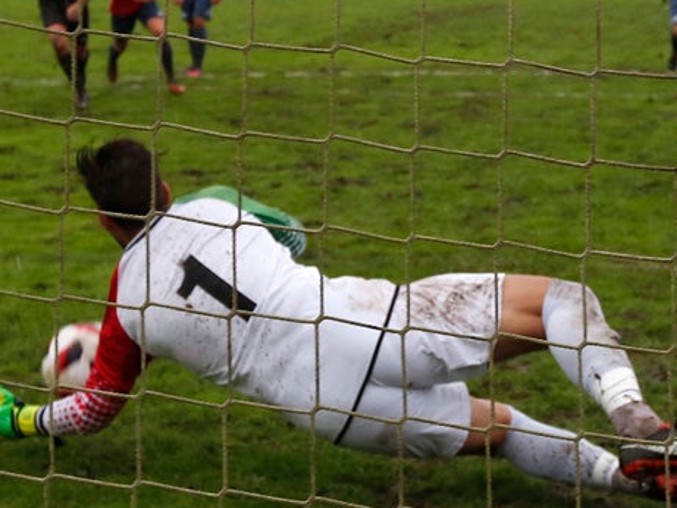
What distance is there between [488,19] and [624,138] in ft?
6.87

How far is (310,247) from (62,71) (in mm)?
7190

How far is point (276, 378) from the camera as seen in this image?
4.54m

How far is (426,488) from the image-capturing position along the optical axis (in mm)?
4884

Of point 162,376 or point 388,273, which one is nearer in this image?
point 162,376

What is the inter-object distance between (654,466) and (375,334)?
79cm

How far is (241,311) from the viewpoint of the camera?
4.07 meters

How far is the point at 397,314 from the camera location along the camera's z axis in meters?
4.58

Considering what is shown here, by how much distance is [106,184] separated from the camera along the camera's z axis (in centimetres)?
447

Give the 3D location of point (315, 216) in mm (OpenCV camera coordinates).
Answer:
(-123, -198, 9044)

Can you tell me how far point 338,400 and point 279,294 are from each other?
32 centimetres

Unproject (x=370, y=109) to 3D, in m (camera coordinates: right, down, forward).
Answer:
(0.25, -1.12, 13.25)

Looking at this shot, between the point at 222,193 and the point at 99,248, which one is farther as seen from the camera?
the point at 99,248

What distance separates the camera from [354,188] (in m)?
9.81

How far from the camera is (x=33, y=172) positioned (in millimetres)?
10696

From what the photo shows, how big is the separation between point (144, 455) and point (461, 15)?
33.1 feet

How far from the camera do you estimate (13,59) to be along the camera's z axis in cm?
1699

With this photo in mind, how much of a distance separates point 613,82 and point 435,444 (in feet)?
36.4

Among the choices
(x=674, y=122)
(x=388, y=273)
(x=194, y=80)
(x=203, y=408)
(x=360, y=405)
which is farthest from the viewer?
(x=194, y=80)

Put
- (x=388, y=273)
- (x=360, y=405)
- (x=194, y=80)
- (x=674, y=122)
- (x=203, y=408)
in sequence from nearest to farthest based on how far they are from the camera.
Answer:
(x=360, y=405) → (x=203, y=408) → (x=388, y=273) → (x=674, y=122) → (x=194, y=80)

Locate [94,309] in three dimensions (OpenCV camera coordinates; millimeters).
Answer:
(-1020, 230, 7202)

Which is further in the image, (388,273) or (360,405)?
(388,273)

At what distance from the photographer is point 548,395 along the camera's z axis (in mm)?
5766
